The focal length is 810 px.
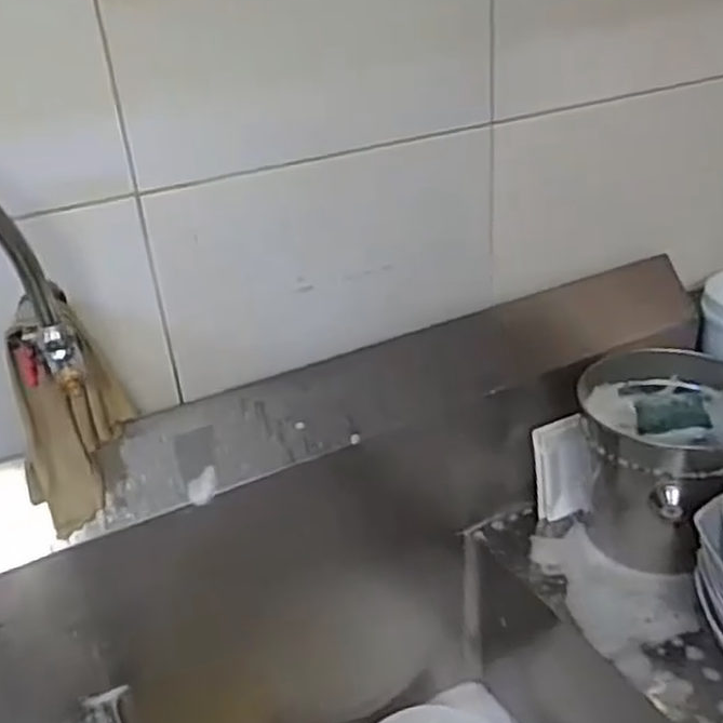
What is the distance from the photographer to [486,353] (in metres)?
0.903

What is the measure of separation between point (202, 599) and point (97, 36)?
2.182 feet

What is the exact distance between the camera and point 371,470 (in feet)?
3.575

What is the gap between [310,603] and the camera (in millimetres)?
1077

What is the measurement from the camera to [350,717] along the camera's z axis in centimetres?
106.8

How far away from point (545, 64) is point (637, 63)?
11.8 centimetres

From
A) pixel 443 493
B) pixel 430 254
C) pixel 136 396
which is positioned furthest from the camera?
pixel 443 493

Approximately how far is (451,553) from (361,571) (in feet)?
0.405

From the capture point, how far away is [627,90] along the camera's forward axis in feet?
3.515

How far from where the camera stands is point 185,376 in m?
0.830

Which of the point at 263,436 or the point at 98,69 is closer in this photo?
the point at 98,69

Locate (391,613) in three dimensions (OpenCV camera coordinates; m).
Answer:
(0.042, 0.342, 1.093)

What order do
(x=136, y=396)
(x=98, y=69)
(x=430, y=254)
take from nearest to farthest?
(x=98, y=69)
(x=136, y=396)
(x=430, y=254)

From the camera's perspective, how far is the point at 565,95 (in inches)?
43.24

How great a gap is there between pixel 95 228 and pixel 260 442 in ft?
0.862

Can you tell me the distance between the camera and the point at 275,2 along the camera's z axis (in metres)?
0.757

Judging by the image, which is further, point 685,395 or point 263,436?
point 685,395

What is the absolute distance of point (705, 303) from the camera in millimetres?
1051

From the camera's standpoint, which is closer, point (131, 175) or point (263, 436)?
point (131, 175)

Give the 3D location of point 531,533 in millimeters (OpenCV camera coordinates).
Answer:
(210, 212, 988)

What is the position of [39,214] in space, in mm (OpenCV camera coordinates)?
(-287, -131, 732)

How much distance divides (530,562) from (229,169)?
55.3 centimetres

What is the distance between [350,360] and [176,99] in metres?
0.306
